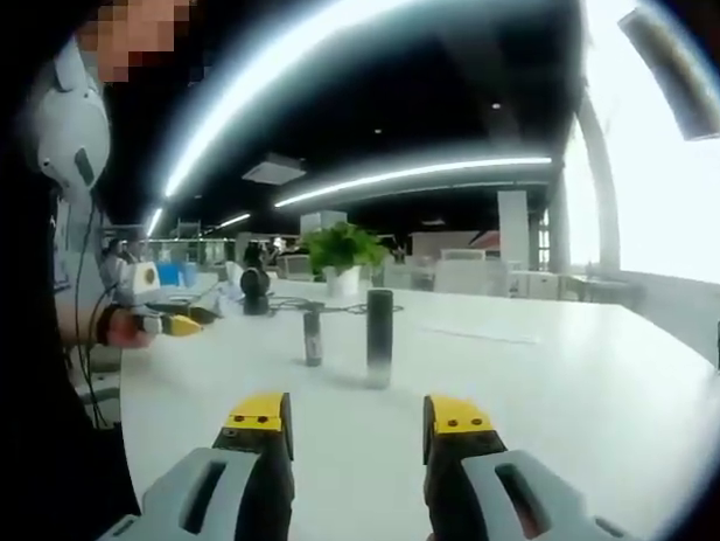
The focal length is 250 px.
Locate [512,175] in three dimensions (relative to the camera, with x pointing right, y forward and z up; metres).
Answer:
(2.963, 3.917, 1.885)

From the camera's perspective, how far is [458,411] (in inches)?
3.22

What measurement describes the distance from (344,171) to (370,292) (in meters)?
4.37

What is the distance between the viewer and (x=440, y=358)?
371 mm

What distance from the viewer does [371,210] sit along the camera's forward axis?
18.273 feet

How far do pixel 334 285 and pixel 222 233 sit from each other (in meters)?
4.95

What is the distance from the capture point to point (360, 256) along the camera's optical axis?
972mm

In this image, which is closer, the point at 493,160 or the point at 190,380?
the point at 190,380

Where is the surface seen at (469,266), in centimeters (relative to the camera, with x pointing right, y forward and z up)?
(64.0, 134.9, 2.4)

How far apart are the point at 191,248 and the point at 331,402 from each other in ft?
18.85

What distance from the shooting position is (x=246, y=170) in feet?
12.06

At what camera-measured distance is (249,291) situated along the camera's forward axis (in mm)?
670

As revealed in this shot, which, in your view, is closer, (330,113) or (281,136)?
(330,113)

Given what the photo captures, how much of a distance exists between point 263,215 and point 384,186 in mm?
2702

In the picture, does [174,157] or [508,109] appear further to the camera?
[174,157]

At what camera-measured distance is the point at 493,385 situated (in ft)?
0.86

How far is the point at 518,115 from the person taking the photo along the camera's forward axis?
212.3 cm

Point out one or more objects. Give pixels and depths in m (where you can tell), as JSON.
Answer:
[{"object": "white table", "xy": [566, 389], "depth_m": 0.203}, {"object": "person", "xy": [48, 283]}, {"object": "potted plant", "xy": [343, 257], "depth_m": 0.969}, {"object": "shorter dark cylinder", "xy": [314, 337], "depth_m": 0.352}]
